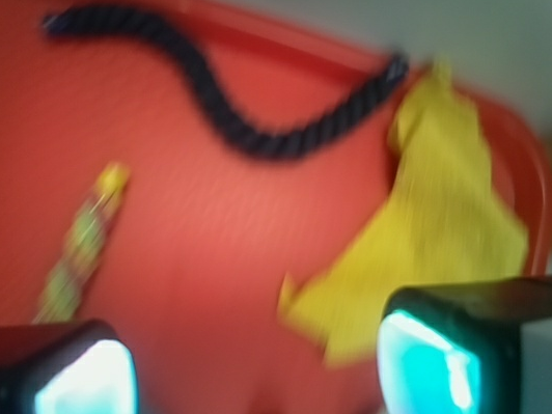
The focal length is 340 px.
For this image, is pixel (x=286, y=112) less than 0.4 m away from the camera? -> Yes
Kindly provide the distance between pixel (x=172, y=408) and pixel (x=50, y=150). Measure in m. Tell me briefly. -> The distance from pixel (x=172, y=408) to pixel (x=50, y=150) is 0.15 m.
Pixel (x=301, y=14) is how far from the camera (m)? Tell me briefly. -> The depth at pixel (x=301, y=14) is 0.18 m.
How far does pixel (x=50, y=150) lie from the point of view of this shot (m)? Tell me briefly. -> Looking through the camera, pixel (x=50, y=150) is about 0.17 m away.
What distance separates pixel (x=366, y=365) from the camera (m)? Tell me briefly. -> Measured from the camera, pixel (x=366, y=365) is 0.18 m away.
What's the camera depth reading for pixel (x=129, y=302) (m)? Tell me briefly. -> The picture puts pixel (x=129, y=302) at a depth of 0.17 m.
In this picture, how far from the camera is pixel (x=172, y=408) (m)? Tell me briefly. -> The distance between the lens and pixel (x=172, y=408) is 0.16 m.
